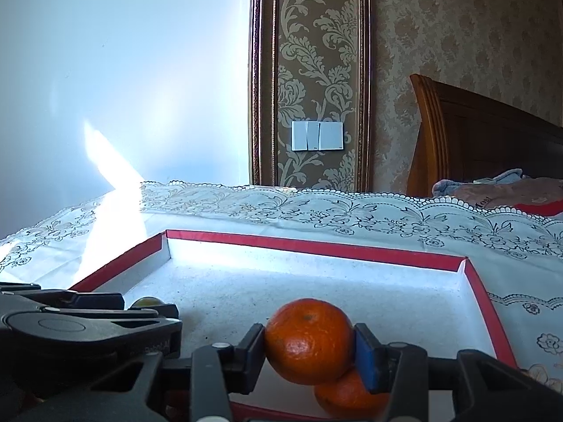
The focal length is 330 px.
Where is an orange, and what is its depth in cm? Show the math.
Position in the image: (307, 334)
Edge pixels: (265, 341), (352, 341)
Size in pixels = 352 − 265 = 87 px
Real size ≈ 3.4 cm
Depth = focal length × real size ÷ size in pixels = 330 × 3.4 ÷ 87 = 12.9 cm
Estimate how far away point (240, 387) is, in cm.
9.6
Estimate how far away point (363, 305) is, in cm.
26.6
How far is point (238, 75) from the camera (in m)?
0.798
